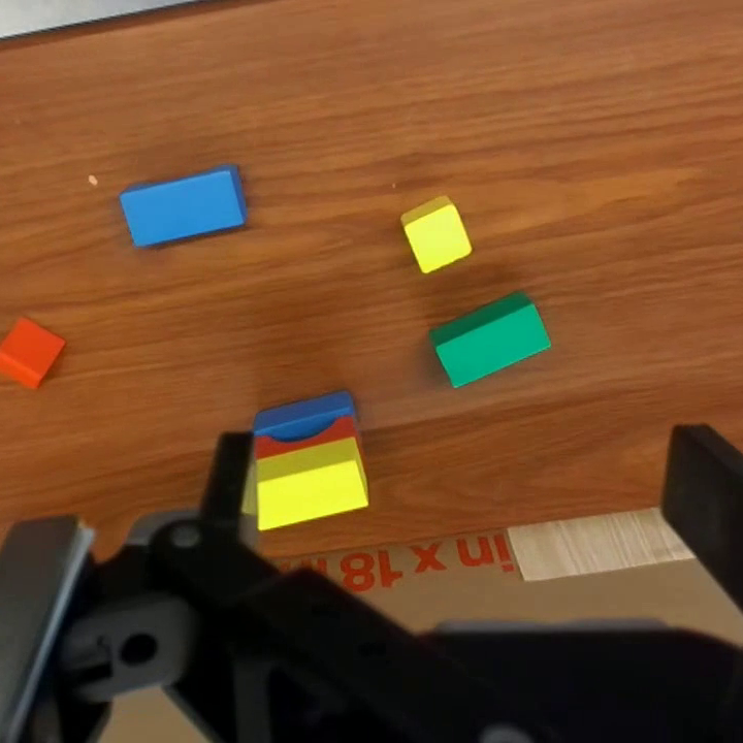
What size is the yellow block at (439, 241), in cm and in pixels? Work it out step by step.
Actual span: about 3.4 cm
Edge pixels: (423, 204), (449, 263)
Span in the image = sqrt((449 - 423)^2 + (263 - 204)^2) = 64 px
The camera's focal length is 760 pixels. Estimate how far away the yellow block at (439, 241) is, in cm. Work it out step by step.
Distance = focal length * actual span / span in the image = 760 * 3.4 / 64 = 40.4 cm
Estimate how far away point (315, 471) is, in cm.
38.8
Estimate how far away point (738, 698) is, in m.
0.074
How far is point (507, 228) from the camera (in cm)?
42.9
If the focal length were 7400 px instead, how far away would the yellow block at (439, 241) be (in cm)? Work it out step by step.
Distance = focal length * actual span / span in the image = 7400 * 3.4 / 64 = 393.1 cm
